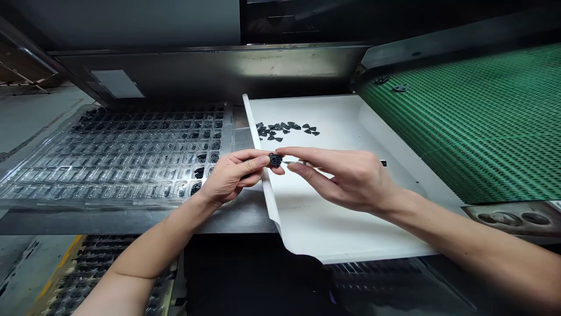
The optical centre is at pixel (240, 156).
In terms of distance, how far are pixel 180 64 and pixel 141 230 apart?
132.3cm

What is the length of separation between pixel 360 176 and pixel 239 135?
367 mm

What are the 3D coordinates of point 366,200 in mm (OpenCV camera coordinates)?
(136, 63, 147)

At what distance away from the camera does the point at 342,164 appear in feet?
0.464

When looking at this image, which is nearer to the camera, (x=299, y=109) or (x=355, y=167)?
(x=355, y=167)

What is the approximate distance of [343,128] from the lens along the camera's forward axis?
42.8 cm

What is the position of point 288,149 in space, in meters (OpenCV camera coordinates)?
(0.062, -0.012, 0.177)

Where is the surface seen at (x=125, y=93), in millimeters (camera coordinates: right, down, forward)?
(-371, -263, 435)

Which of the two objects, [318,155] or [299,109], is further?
[299,109]

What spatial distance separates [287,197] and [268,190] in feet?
0.420

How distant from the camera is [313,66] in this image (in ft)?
1.260

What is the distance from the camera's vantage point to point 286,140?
41.0cm

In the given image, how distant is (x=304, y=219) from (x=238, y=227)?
139mm

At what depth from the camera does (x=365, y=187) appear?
0.140 m

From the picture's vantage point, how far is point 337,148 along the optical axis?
392 mm

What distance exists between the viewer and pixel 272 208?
0.205 m

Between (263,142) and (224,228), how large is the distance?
11.85 inches

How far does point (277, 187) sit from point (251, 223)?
11.8 cm

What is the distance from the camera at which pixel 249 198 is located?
0.326 m

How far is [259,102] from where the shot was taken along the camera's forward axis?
48.4 centimetres
